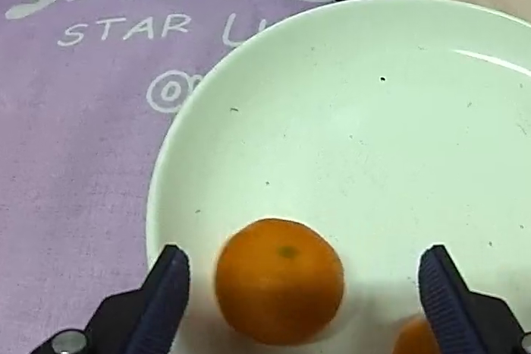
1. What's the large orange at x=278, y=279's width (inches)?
1.6in
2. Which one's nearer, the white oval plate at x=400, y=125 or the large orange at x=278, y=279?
The large orange is closer to the camera.
